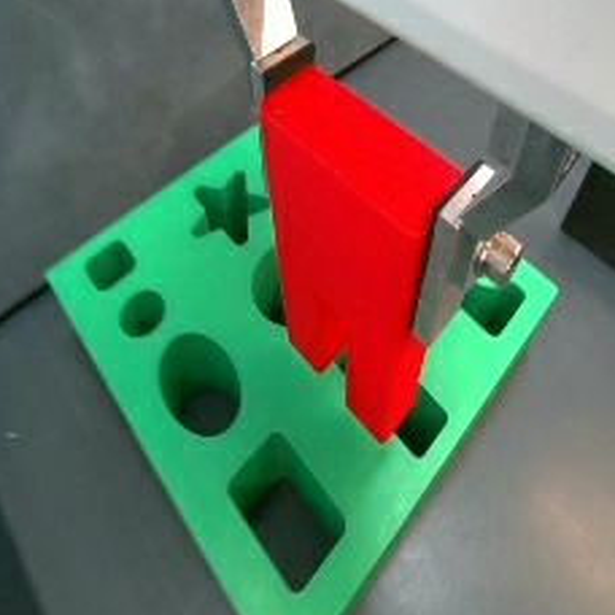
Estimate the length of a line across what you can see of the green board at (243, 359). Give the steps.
Real span ≈ 23.7 cm
Edge pixels: (79, 249), (430, 485)
Span in pixels = √((430 - 79)² + (485 - 249)²) = 423 px
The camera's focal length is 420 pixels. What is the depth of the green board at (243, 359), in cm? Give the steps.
Depth = focal length · real span / span in pixels = 420 · 23.7 / 423 = 23.5 cm
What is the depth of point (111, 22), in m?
0.324
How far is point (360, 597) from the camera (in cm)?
22.2
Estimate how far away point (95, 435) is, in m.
0.265
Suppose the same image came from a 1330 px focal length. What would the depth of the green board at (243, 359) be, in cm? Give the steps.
Depth = focal length · real span / span in pixels = 1330 · 23.7 / 423 = 74.5 cm
